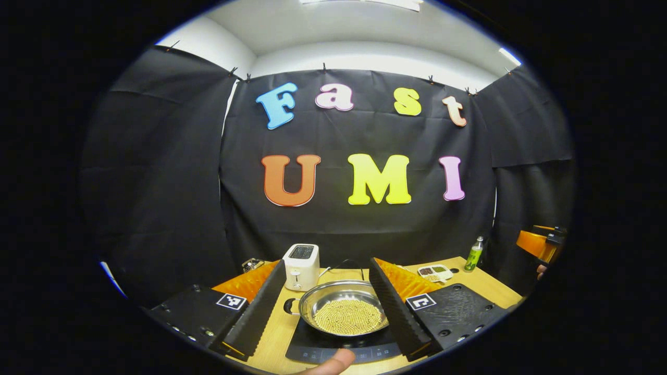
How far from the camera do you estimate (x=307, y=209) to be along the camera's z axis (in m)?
0.842

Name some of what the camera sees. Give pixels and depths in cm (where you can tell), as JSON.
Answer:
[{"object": "white toaster", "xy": [301, 265], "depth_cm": 51.6}, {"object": "wooden tabletop", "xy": [484, 284]}, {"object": "black induction cooktop", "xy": [333, 346]}]

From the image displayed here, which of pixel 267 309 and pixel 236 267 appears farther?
pixel 236 267

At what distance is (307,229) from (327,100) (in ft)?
2.812

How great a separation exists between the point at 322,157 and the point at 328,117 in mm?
275

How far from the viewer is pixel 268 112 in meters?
0.868

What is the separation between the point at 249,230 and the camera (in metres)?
0.832

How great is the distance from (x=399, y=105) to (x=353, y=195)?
2.309ft

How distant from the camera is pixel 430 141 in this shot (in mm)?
840

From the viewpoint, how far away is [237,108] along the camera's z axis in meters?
0.854

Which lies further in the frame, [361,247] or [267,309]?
[361,247]

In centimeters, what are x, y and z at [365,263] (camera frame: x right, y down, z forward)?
(18.7, 46.5, 82.8)

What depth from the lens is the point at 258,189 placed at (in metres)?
0.834

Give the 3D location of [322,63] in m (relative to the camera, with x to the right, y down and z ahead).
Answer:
(-0.069, -1.092, 0.917)

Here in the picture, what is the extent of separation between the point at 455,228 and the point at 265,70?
1.880m

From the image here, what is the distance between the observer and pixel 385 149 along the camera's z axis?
2.813 ft

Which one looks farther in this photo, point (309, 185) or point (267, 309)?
point (309, 185)

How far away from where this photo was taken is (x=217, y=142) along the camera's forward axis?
2.481 ft
